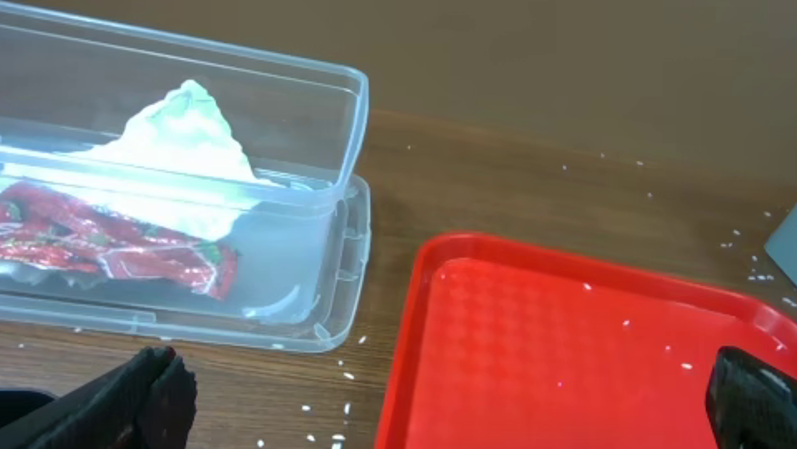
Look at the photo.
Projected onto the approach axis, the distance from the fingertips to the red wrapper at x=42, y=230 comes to 16.4 cm.
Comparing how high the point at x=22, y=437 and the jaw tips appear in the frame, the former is lower.
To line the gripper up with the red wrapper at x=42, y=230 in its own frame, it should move 20.9 cm left and 6.9 cm down.
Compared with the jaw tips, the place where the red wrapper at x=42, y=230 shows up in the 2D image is higher.
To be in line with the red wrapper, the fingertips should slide 20.9 cm left.
